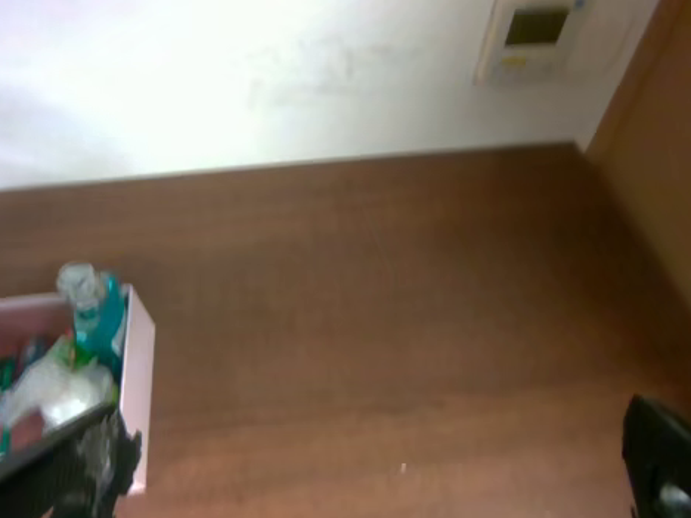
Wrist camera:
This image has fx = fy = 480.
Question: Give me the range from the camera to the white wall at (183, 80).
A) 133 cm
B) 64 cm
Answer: B)

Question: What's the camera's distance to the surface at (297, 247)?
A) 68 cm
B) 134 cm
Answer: A)

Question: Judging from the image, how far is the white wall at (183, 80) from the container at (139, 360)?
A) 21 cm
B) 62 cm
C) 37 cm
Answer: C)

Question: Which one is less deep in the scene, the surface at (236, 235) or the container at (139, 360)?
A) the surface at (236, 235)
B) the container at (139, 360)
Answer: B)

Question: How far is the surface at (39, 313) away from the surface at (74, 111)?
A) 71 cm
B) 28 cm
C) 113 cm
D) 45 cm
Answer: B)

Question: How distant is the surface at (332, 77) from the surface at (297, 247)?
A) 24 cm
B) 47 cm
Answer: A)

